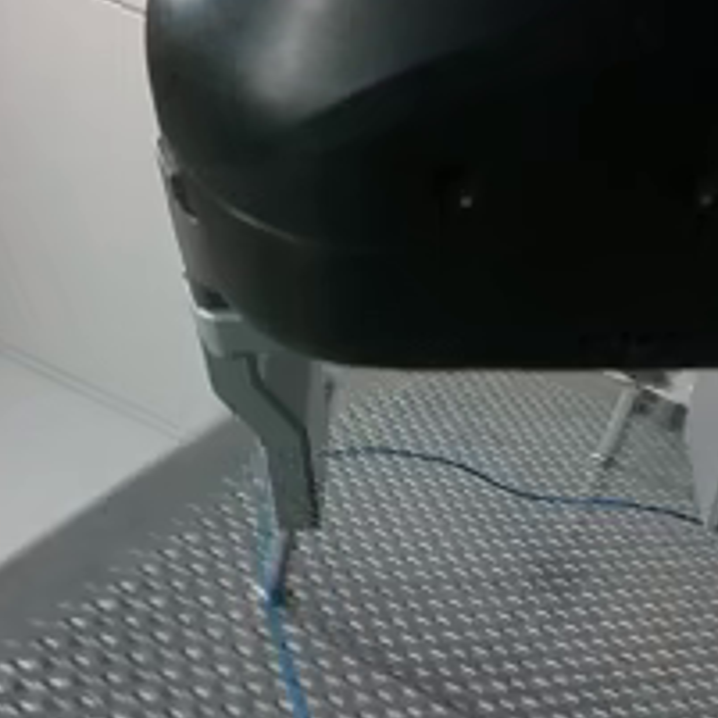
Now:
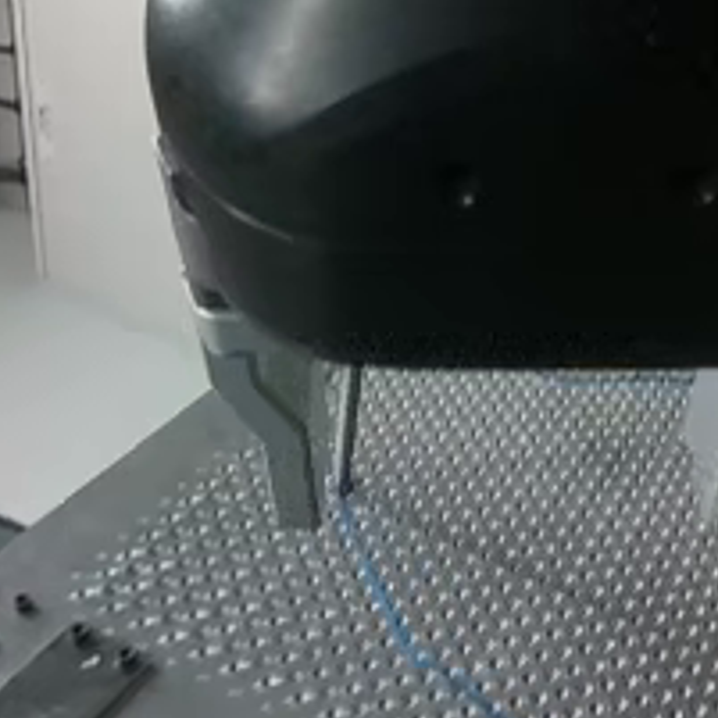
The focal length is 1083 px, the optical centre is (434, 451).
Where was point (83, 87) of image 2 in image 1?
[28, 133]
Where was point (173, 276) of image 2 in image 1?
[103, 334]
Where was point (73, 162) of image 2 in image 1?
[9, 208]
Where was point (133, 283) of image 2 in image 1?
[60, 338]
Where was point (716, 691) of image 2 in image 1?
out of view
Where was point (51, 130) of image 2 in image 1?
out of view
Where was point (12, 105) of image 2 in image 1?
out of view
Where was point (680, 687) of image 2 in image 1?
out of view
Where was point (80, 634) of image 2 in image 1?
out of view
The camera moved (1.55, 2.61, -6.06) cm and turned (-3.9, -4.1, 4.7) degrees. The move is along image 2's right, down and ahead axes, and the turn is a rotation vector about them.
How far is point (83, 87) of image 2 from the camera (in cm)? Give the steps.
In image 1: (28, 133)
Lens distortion: small
With the camera's turn undone = (28, 133) rotated by (3.9, 4.1, -4.7) degrees = (79, 92)
Parallax in y = 92 - 87 = 5 px, too small to triangulate
Depth by eye ~ 185.5 cm
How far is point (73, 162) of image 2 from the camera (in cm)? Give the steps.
In image 1: (9, 208)
Lens distortion: small
With the camera's turn undone = (9, 208) rotated by (3.9, 4.1, -4.7) degrees = (69, 169)
Parallax in y = 169 - 162 = 7 px, too small to triangulate
Depth by eye ~ 194.7 cm
